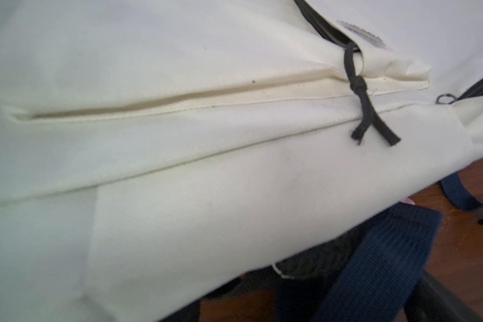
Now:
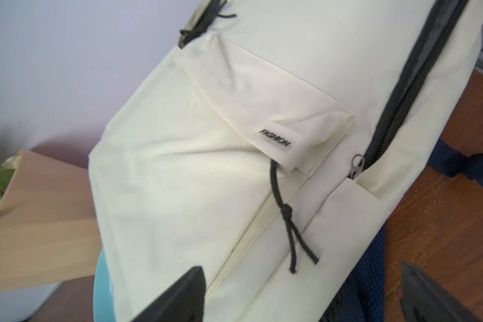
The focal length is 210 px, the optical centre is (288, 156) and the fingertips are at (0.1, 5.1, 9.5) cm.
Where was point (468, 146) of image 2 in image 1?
out of view
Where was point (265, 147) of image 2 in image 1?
[350, 34]
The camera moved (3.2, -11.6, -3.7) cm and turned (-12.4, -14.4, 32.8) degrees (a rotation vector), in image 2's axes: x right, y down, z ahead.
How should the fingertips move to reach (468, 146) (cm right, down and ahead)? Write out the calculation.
Same point in image 1: out of view, so can't triangulate
Estimated depth ≈ 19.0 cm
Right of the camera = (x - centre x) × depth / focal length = (468 - 288) × 19.0 / 210 = 16.3 cm
Down from the camera = (y - centre y) × depth / focal length = (146 - 156) × 19.0 / 210 = -0.9 cm
From the fingertips = (right, down, depth) - fingertips = (16.3, -0.9, 19.0) - (0.1, 5.1, 9.5) = (16.2, -6.0, 9.5) cm
Is that point where the fingertips would close? no
